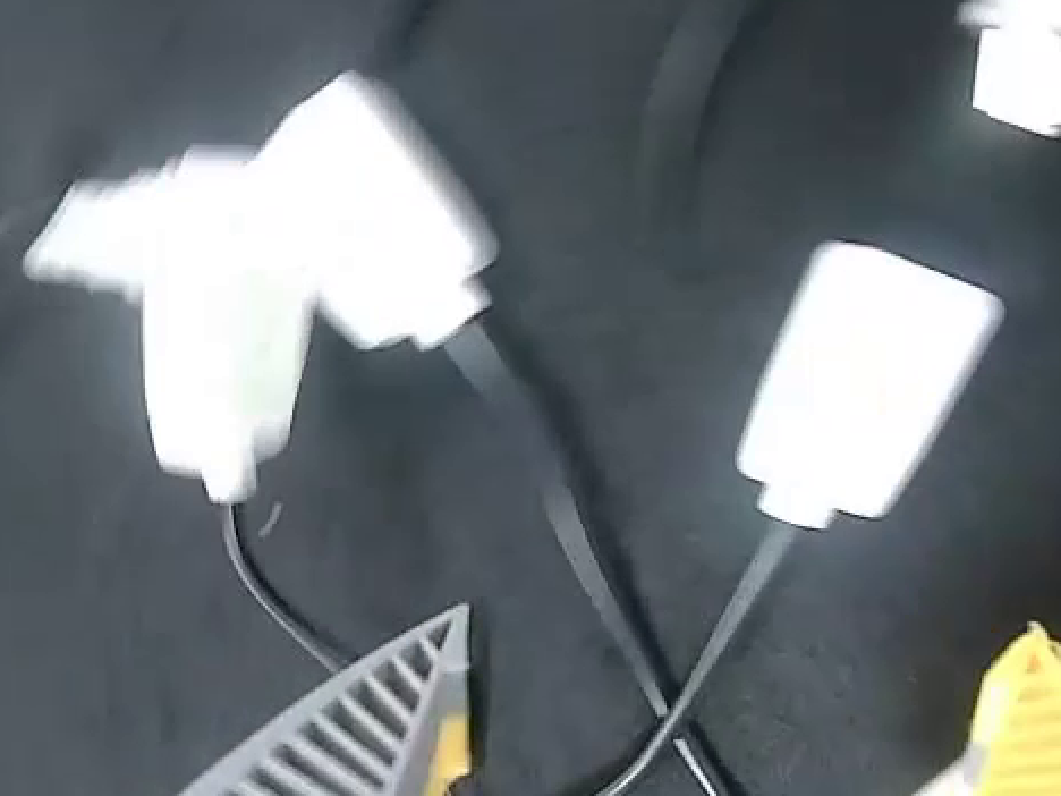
(1) Spin the picture a full turn in its own plane. Which side of the socket is the blurred plug on then, right or left?
Solution: left
(2) Which side edge of the frame is the socket farthest from: left or right?
Solution: left
